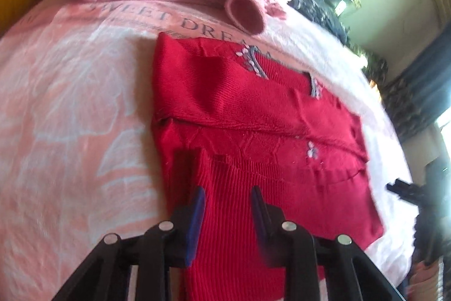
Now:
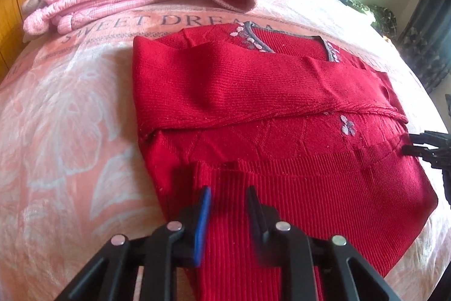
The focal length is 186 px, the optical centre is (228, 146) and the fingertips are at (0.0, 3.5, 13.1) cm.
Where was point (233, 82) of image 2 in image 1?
[232, 95]
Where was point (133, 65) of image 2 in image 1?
[154, 57]
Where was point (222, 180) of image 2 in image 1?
[212, 167]
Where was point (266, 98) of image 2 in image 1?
[254, 115]
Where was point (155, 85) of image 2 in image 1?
[172, 80]
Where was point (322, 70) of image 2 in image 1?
[303, 102]
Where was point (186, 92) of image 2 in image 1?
[195, 93]
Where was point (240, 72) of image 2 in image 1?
[239, 89]
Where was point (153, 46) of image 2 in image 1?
[174, 46]
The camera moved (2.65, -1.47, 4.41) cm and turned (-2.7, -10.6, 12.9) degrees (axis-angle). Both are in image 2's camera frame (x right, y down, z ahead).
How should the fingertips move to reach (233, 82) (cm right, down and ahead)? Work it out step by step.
Match in image 1: (232, 95)
Lens distortion: small
Corrected for the turn = (232, 95) rotated by (2.7, 10.6, -12.9) degrees = (254, 81)
Parallax in x = 254 - 233 = 21 px
Pixels from centre = 254 - 228 = 26 px
Depth = (focal length × move right - pixels from centre × move ahead) / parallax = (186 × 2.65 - 26 × 4.41) / 21 = (492.9 - 114.66) / 21 = 378.24 / 21 = 18.0 cm
Right of the camera ≈ 0.5 cm
Down from the camera ≈ -6.5 cm
Offset = (right, down, depth) - fingertips = (0.5, -6.5, 18.0) - (0.0, 3.5, 13.1) = (0.5, -10.0, 4.9) cm
Is that point where the fingertips would close? no
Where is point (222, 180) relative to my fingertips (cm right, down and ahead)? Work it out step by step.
Match in image 1: (212, 167)
Lens distortion: small
Corrected for the turn = (212, 167) rotated by (2.7, 10.6, -12.9) degrees = (250, 157)
Parallax in x = 250 - 222 = 28 px
Pixels from centre = 250 - 228 = 22 px
Depth = (focal length × move right - pixels from centre × move ahead) / parallax = (186 × 2.65 - 22 × 4.41) / 28 = (492.9 - 97.02) / 28 = 395.88 / 28 = 14.1 cm
Right of the camera = (x - centre x) × depth / focal length = (222 - 228) × 14.1 / 186 = -0.5 cm
Down from the camera = (y - centre y) × depth / focal length = (180 - 146) × 14.1 / 186 = 2.6 cm
Offset = (right, down, depth) - fingertips = (-0.5, 2.6, 14.1) - (0.0, 3.5, 13.1) = (-0.5, -0.9, 1.0) cm
Is that point where the fingertips would close? maybe
